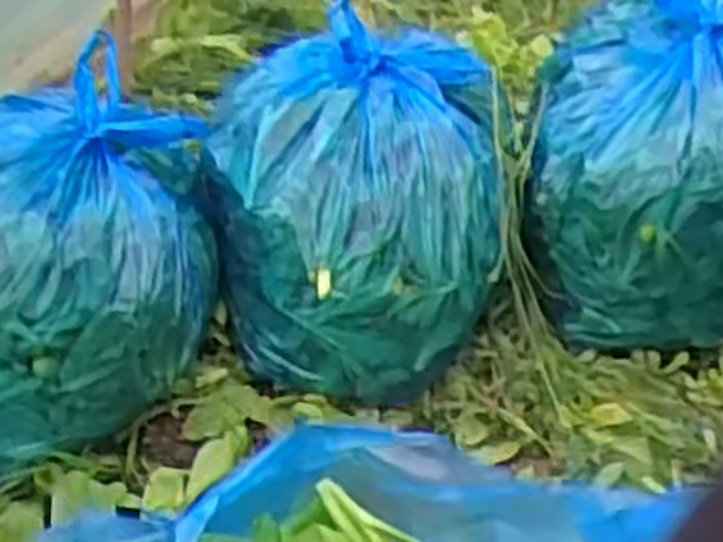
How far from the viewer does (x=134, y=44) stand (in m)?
1.795

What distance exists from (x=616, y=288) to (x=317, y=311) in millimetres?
314

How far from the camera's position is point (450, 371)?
1195 millimetres

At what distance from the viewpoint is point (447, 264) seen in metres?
1.117

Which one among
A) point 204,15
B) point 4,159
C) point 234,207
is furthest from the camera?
point 204,15

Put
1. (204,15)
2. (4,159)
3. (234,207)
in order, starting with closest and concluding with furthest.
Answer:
(4,159), (234,207), (204,15)

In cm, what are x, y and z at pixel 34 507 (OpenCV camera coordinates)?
(-30.1, 21.8, 100.7)

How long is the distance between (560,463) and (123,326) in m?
0.443

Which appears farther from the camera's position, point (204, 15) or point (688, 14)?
point (204, 15)

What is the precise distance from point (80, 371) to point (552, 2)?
4.330 ft

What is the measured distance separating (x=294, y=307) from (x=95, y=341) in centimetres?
21.0

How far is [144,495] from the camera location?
1.031 m

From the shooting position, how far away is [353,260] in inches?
42.15

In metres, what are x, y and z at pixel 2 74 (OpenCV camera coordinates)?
(-0.514, -0.282, 1.597)

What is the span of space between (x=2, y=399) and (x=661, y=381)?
25.88 inches

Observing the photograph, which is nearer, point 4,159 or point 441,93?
point 4,159

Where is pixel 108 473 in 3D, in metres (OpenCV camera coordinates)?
(-0.244, 0.195, 1.060)

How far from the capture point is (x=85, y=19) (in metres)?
1.738

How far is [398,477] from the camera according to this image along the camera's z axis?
59.7cm

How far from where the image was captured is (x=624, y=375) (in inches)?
46.10

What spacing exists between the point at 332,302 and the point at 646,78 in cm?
40.1

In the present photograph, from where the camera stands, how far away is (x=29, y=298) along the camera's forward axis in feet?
3.114

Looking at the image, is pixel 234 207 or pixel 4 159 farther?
pixel 234 207
